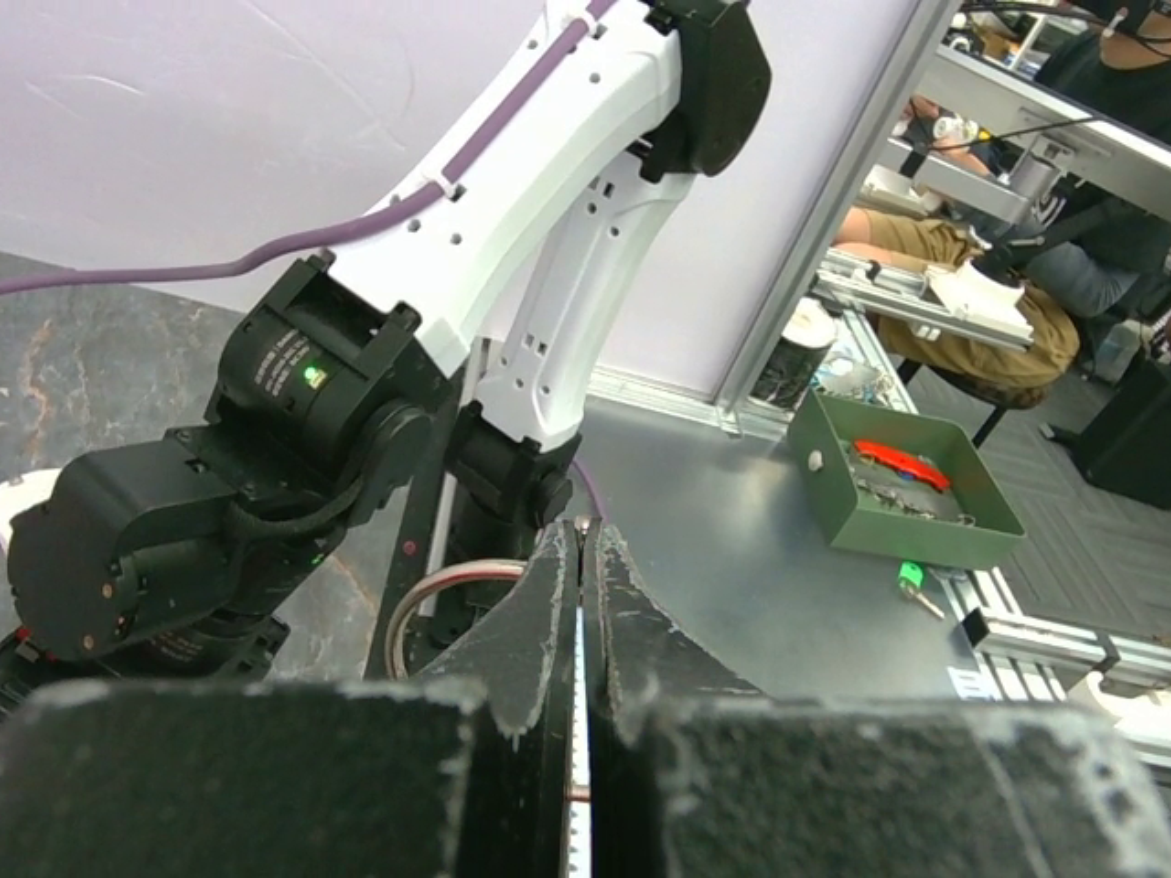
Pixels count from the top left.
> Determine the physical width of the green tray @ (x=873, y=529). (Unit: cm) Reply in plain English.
From the image, the width of the green tray @ (x=873, y=529) is estimated at 22.6 cm.
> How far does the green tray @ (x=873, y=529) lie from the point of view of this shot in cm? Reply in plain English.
The distance from the camera to the green tray @ (x=873, y=529) comes out to 76.5 cm.
